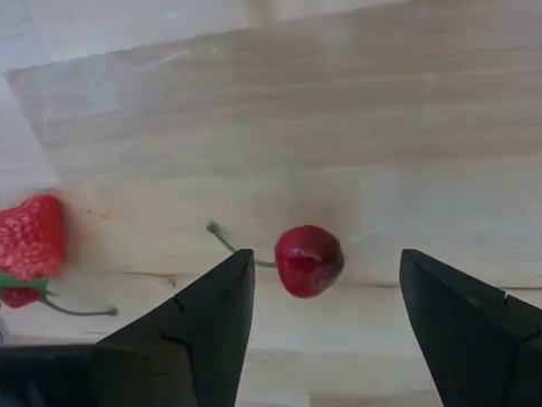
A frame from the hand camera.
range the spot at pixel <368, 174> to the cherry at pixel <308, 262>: 3 centimetres
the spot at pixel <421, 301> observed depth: 9 centimetres
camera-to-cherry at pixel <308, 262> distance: 12 centimetres
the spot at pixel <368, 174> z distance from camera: 11 centimetres
